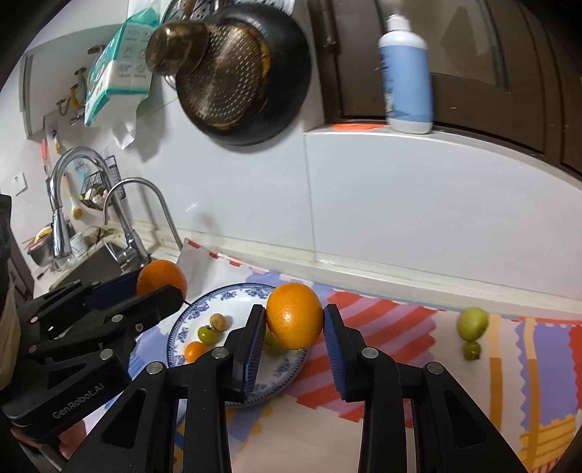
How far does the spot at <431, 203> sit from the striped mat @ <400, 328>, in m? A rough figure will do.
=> 0.18
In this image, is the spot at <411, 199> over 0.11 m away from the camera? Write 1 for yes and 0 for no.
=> 1
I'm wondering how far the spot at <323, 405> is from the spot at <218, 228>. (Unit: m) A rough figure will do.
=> 0.37
